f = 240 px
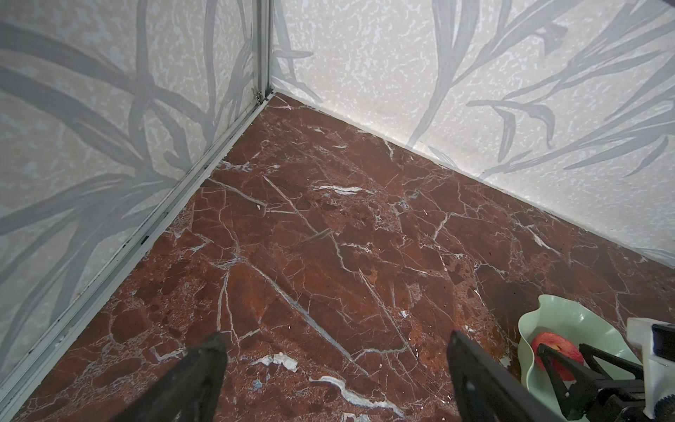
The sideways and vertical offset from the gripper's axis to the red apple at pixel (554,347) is 12.7 inches right and 9.3 inches down.
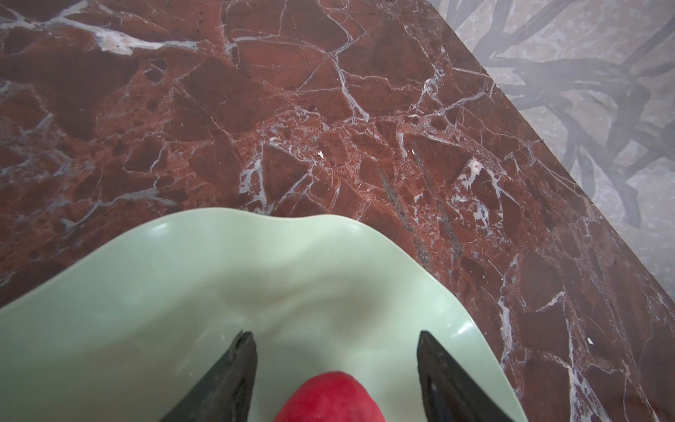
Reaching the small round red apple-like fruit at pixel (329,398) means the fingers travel 0.1 inches left, 1.1 inches down and 0.1 inches back.
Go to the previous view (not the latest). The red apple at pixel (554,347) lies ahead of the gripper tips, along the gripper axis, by 6.3 inches.
